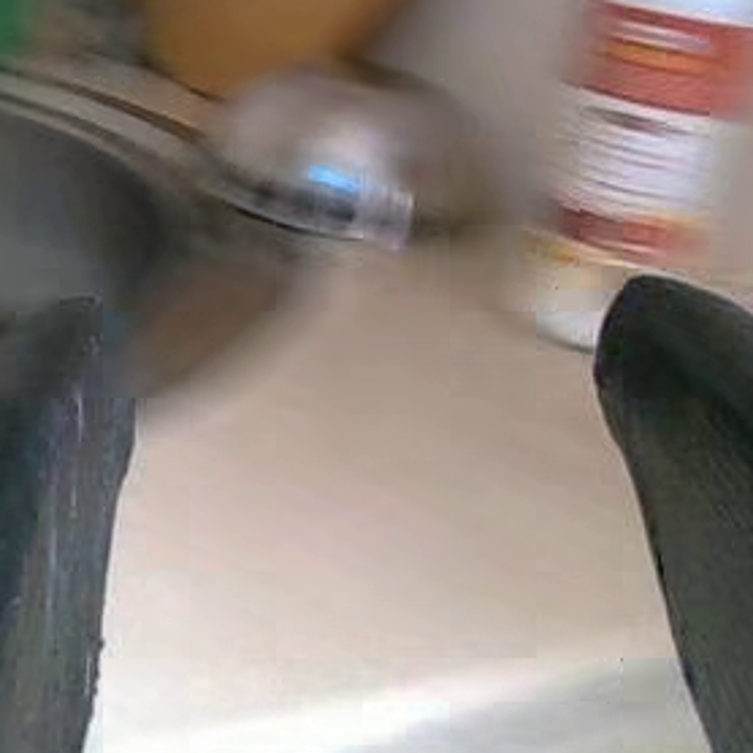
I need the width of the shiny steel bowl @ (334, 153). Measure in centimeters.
11.2cm
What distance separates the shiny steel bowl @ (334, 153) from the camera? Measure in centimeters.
42.7cm
